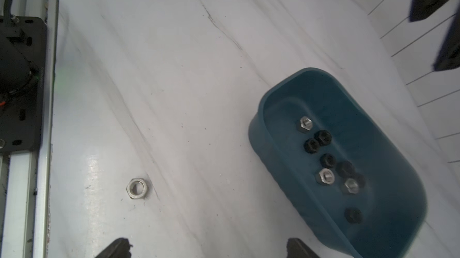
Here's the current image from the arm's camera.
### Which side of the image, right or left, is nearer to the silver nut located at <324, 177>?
Right.

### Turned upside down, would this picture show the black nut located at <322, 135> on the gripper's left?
Yes.

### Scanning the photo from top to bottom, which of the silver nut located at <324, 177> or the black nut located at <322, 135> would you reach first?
The black nut.

